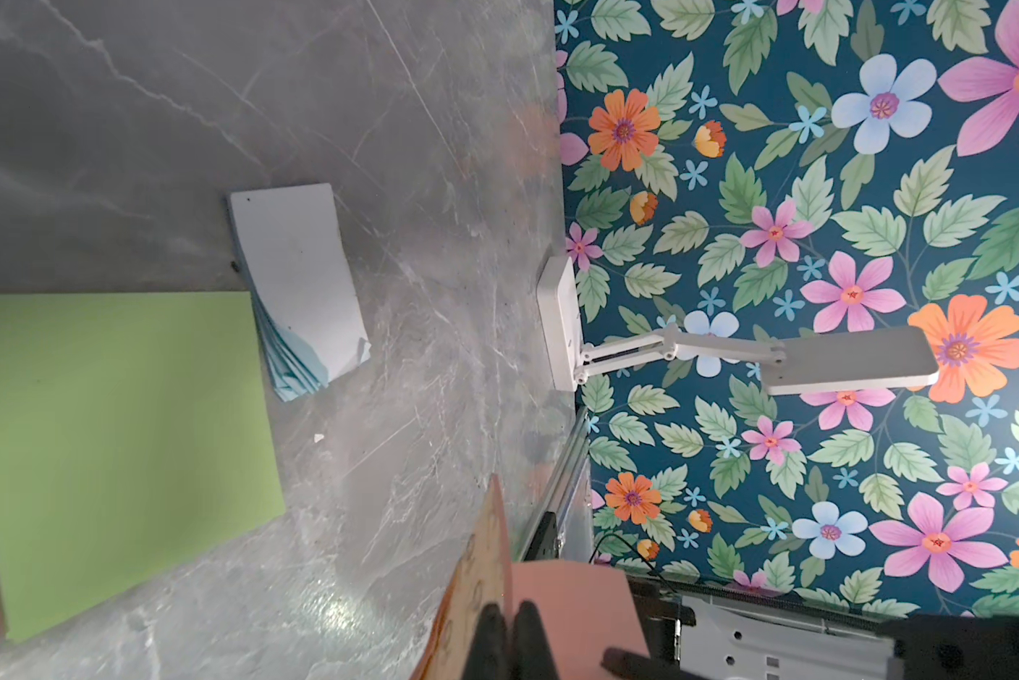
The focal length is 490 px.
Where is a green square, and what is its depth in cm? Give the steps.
Location: (114, 386)
Endpoints: (102, 295), (145, 579)
Apparent size = sqrt((145 - 102)**2 + (579 - 295)**2) = 287 px
Real size ~ 7.9 cm
Distance = focal length * real size / apparent size = 490 * 7.9 / 287 = 13.5 cm
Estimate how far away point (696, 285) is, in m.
0.641
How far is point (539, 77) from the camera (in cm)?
49.0
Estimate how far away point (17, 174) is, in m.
0.115
